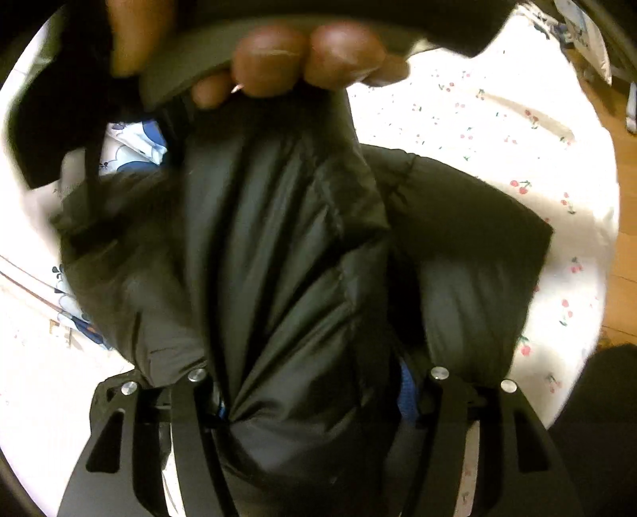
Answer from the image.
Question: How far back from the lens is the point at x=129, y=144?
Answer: 65.4 cm.

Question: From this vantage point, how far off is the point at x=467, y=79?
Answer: 15.6 cm.

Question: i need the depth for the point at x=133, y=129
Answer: 64.2 cm.

